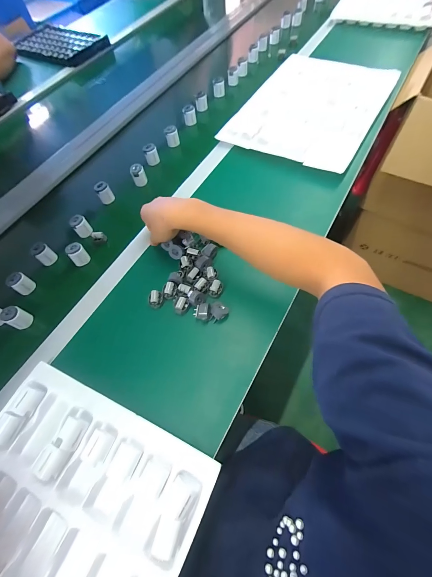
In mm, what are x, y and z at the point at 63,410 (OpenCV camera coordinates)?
(-221, 176, 383)

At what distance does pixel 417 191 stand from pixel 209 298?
927mm

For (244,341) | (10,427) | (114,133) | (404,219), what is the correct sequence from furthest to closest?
(404,219) > (114,133) > (244,341) > (10,427)

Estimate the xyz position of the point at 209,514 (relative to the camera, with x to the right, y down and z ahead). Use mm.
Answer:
(-10, 328, 384)

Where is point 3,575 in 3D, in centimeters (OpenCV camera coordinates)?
(-23.5, 31.7, 29.3)

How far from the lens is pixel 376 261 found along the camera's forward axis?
3.733 ft

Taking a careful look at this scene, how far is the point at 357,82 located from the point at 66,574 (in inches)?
44.01

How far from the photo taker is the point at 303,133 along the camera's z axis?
0.640 meters

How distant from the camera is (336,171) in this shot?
0.562 m

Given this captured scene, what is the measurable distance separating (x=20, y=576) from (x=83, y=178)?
83.2 centimetres

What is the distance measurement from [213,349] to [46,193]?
59.6 centimetres

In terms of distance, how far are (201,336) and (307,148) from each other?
491mm

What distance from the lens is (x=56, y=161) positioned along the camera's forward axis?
0.713 meters

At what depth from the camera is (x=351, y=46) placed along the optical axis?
33.82 inches

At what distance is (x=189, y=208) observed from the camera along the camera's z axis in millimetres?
399

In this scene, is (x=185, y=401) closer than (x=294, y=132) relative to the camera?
Yes

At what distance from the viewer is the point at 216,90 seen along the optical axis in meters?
0.776

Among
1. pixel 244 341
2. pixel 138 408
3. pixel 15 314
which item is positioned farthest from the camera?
pixel 244 341

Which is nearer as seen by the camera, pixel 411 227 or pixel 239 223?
pixel 239 223

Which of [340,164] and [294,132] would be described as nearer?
[340,164]

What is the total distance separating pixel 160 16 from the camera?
1.304 meters

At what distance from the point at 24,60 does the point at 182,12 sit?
86.3cm

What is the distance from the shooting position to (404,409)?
6.46 inches
